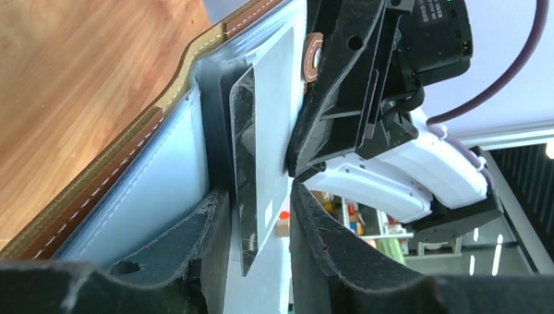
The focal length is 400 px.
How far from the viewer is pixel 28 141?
241 millimetres

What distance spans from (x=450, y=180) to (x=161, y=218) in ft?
1.43

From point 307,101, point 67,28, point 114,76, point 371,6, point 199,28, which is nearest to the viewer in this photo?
point 307,101

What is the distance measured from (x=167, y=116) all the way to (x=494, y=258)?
5033 millimetres

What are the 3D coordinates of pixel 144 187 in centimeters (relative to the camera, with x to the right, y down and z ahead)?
(-3.1, 0.7, 9.3)

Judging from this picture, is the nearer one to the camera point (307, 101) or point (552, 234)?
point (307, 101)

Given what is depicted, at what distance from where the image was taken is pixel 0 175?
219 mm

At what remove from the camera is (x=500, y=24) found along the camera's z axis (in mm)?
641

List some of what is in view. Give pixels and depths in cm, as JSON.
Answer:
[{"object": "small brown leather-look card holder", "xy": [143, 185], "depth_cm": 9.2}, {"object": "thin grey-silvery credit cards", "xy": [259, 166], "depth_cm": 14.5}]

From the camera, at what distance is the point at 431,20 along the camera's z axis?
0.946ft

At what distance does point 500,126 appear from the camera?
0.75 m

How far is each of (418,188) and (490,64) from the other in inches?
13.03

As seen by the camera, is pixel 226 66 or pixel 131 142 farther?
pixel 226 66

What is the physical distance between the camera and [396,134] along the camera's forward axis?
38.1 centimetres

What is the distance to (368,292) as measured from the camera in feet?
0.14

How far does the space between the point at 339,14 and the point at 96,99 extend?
20.7 cm

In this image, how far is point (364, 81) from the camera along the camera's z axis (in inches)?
9.07

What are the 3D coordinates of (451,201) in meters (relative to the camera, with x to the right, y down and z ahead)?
(0.217, 0.056, 0.507)
